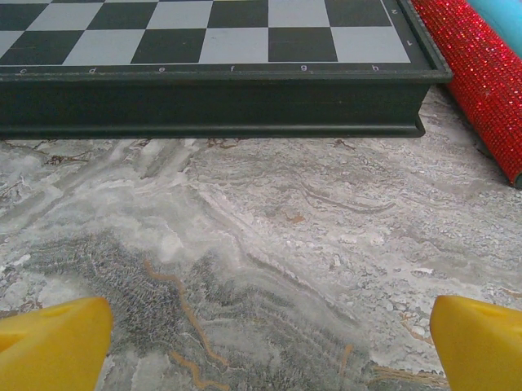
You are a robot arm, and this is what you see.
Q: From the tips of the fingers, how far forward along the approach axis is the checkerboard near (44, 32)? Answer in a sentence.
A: The forward distance from the fingertips along the gripper's axis to the checkerboard near (44, 32) is 6.4 inches.
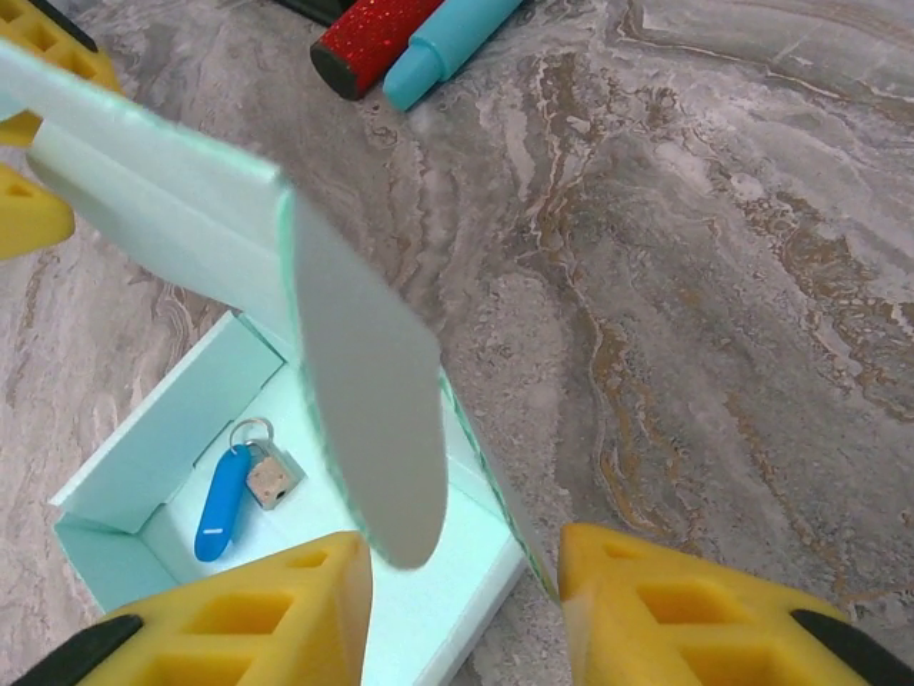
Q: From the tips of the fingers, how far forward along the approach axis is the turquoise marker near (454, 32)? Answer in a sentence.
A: The forward distance from the fingertips along the gripper's axis to the turquoise marker near (454, 32) is 11.9 inches.
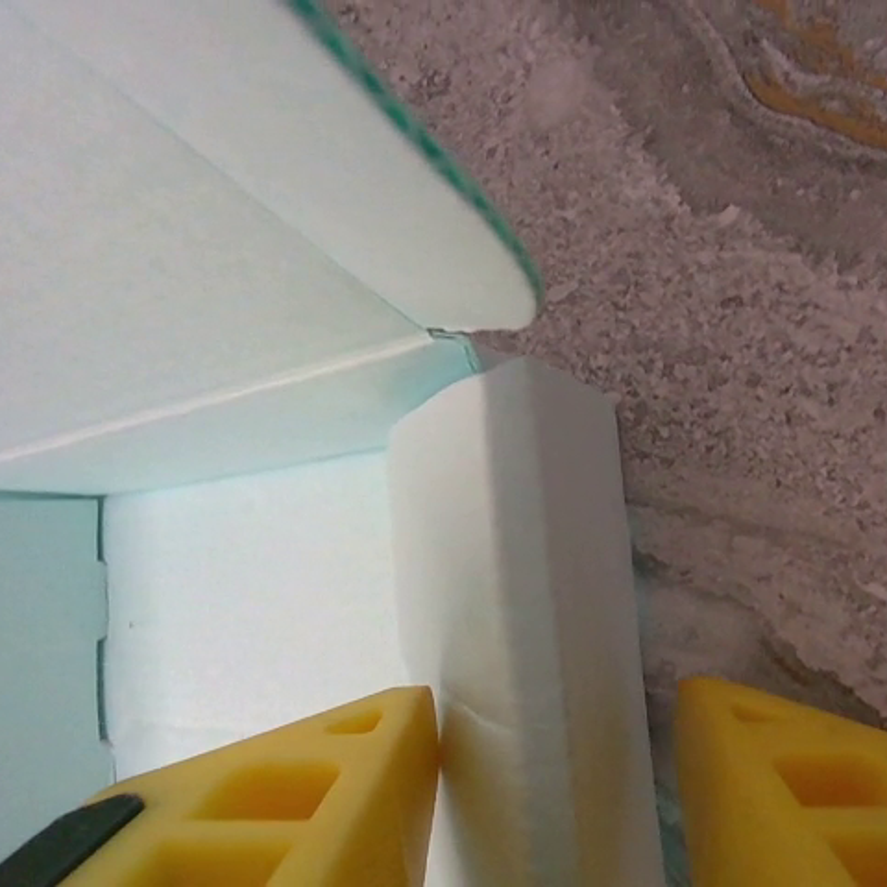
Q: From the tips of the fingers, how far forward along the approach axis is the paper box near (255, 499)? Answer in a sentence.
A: The forward distance from the fingertips along the gripper's axis to the paper box near (255, 499) is 2.6 inches.
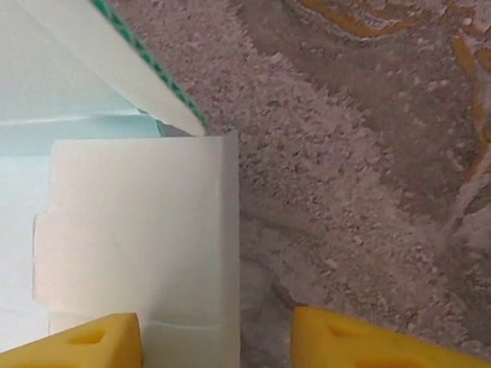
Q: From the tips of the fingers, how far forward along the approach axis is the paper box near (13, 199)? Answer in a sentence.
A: The forward distance from the fingertips along the gripper's axis to the paper box near (13, 199) is 2.6 inches.
